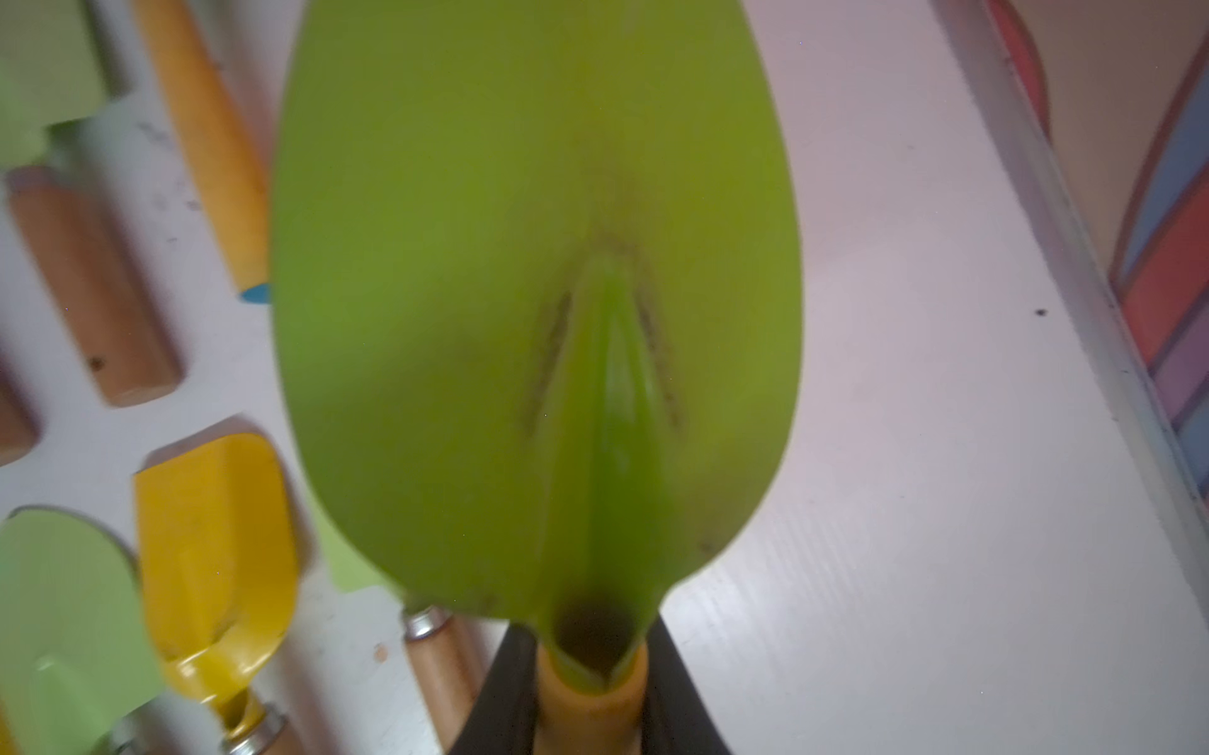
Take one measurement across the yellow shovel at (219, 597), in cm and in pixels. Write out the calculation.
Real span: about 5.8 cm
Edge pixels: (144, 603), (296, 591)
Span in pixels = sqrt((296 - 144)^2 + (603 - 591)^2) = 152 px
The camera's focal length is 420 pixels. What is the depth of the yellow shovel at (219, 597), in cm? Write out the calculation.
Distance = focal length * real span / span in pixels = 420 * 5.8 / 152 = 16.0 cm
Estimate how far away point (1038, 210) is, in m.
0.177
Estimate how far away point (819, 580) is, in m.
0.180
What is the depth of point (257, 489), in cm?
17.5
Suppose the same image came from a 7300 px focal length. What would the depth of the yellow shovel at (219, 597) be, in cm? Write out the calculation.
Distance = focal length * real span / span in pixels = 7300 * 5.8 / 152 = 278.6 cm
